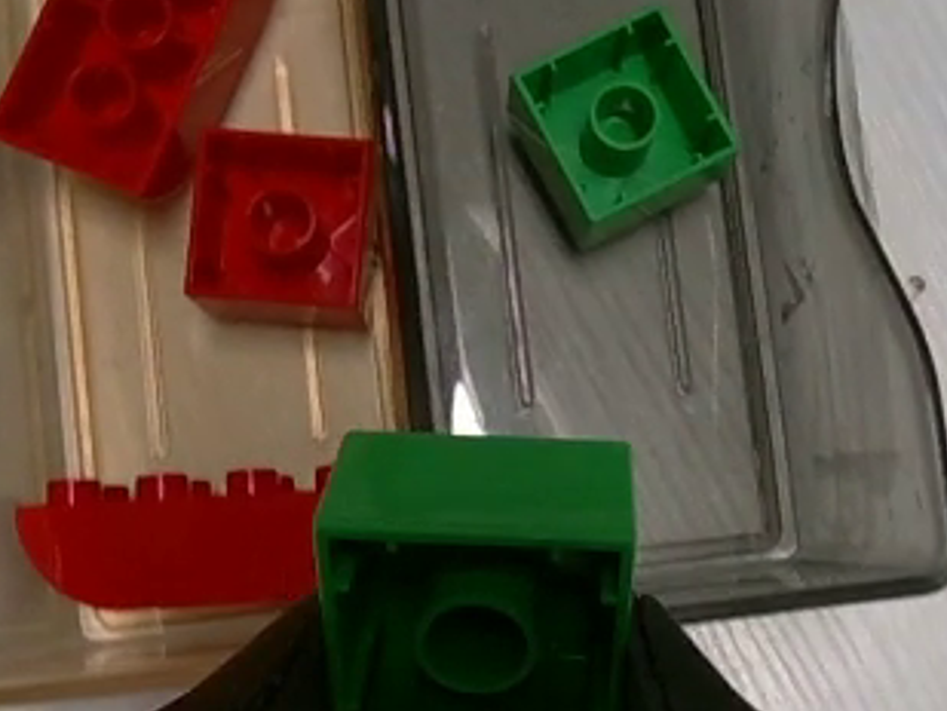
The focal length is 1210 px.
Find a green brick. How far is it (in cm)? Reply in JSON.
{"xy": [476, 556], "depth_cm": 12.9}
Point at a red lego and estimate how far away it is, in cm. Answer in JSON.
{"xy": [154, 10], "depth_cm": 22.2}
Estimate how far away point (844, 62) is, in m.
0.20
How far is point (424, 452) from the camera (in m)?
0.13
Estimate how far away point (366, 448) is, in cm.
13.2
